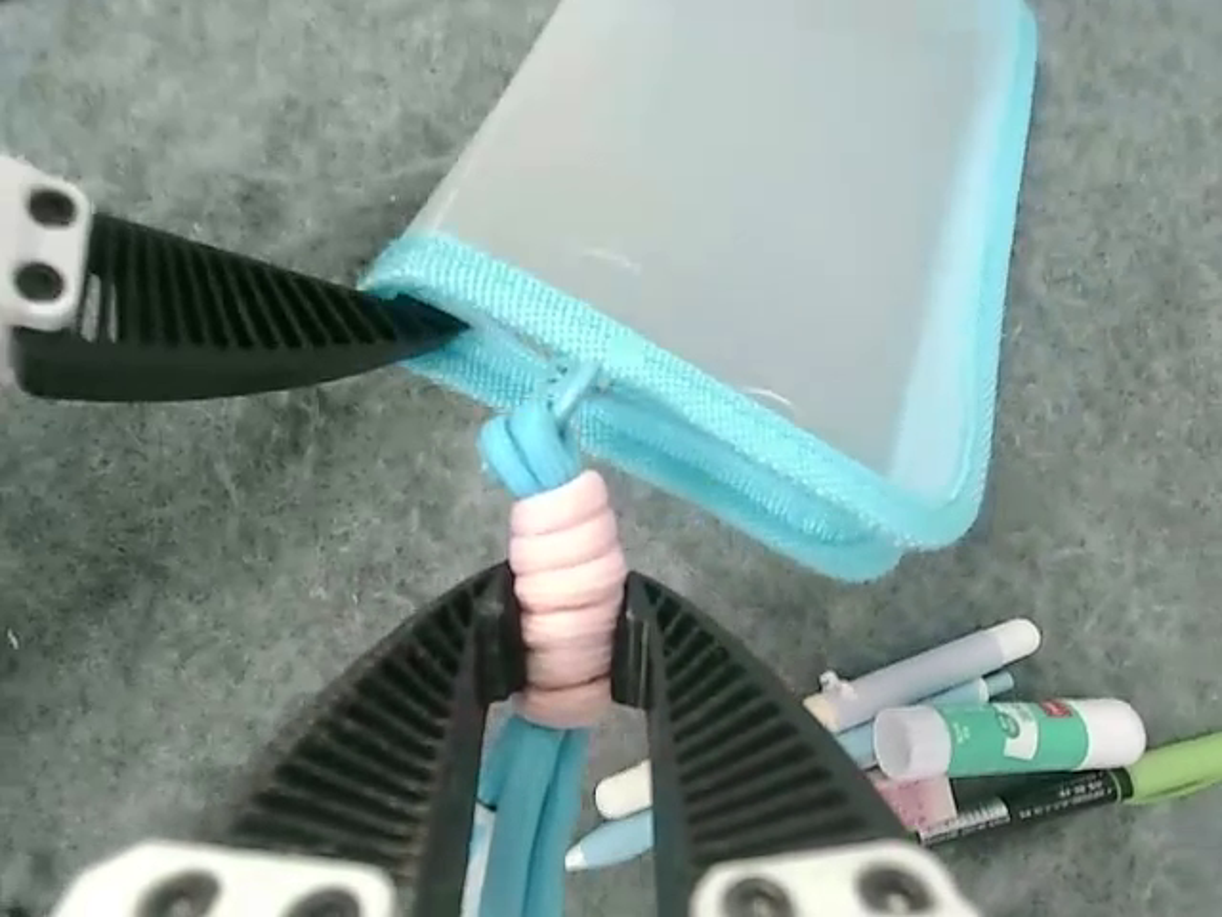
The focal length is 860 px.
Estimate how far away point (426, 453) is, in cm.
25.4
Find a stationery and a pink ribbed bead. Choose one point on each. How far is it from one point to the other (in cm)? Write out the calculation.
Stationery: pixel (965, 736), depth ~ 24.5 cm
Pink ribbed bead: pixel (566, 545), depth ~ 12.9 cm
Gap in the image plane ~ 12.4 cm
Depth gap = 24.5 - 12.9 = 11.6 cm
Straight-line distance = sqrt(gap in the image plane**2 + depth gap**2) = sqrt(12.4**2 + 11.6**2) = 17.0 cm
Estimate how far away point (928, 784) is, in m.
0.254
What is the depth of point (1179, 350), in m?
0.296
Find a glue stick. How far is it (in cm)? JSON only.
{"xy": [1012, 734], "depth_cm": 24.9}
